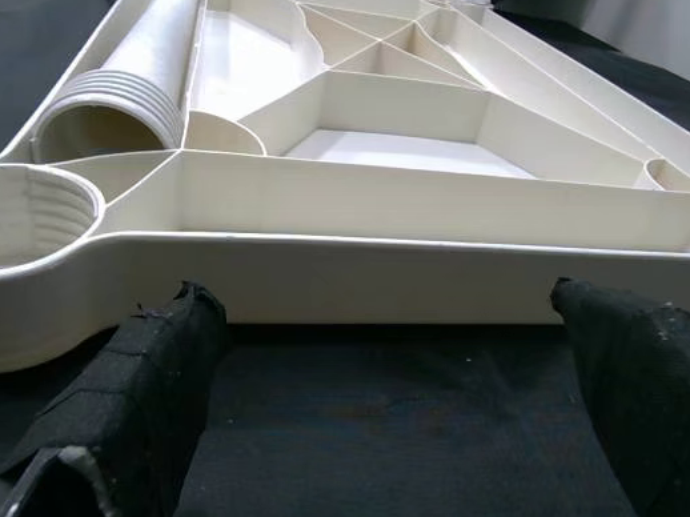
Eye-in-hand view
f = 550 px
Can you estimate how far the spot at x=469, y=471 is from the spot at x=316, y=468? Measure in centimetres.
4.0

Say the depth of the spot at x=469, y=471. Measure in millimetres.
142

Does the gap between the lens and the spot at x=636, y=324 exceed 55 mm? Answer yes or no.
Yes

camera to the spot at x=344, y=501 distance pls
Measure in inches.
5.1

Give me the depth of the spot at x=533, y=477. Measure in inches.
5.6

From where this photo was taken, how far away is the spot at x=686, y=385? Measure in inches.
2.7

